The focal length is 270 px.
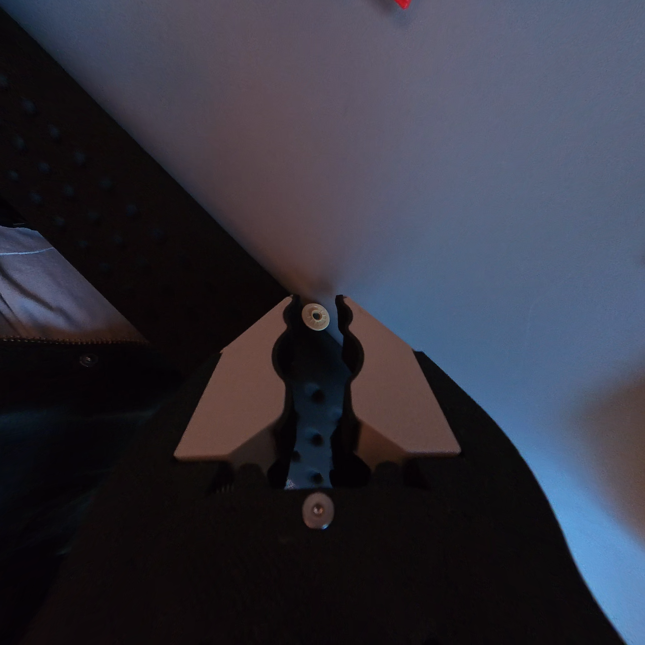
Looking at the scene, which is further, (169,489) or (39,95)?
(39,95)

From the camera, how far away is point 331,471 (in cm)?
17.5

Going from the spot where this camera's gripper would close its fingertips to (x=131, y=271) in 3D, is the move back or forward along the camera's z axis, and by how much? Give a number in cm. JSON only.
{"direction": "forward", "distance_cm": 2.0}

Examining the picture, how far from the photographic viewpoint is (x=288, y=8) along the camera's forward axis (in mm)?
128

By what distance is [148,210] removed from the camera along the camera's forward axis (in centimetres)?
15.7

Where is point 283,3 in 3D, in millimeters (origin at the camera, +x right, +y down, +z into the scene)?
(-19, -150, 128)

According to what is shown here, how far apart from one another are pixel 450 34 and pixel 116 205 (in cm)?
19.1

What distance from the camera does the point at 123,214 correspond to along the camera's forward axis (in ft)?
0.531

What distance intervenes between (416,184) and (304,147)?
0.203ft

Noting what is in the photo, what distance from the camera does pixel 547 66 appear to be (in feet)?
0.358

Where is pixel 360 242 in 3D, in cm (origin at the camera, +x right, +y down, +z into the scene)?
(2.1, -4.4, 14.9)

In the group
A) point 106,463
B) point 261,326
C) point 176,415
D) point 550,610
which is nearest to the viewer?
point 550,610

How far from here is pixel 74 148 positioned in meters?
0.159

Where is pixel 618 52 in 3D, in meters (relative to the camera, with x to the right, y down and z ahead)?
(0.112, -0.102, 0.103)

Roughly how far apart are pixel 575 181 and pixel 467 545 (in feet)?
0.486

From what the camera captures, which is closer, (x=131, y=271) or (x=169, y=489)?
(x=169, y=489)

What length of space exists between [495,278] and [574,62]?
8.7 centimetres

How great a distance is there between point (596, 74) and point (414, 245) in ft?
0.293

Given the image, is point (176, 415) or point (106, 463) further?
point (106, 463)

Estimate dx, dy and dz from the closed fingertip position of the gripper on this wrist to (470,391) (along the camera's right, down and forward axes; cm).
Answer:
(8.7, 5.3, 0.3)

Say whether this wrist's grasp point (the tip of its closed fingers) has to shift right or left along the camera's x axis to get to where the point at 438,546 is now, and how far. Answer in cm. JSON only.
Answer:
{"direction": "right", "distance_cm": 2.1}

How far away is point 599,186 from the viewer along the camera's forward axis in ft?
0.378

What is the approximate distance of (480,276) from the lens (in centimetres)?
13.8

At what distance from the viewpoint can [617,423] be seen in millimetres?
139

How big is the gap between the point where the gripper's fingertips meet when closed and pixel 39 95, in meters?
0.199

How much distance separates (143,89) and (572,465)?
326 millimetres

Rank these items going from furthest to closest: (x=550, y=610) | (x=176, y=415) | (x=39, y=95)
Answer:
(x=39, y=95), (x=176, y=415), (x=550, y=610)
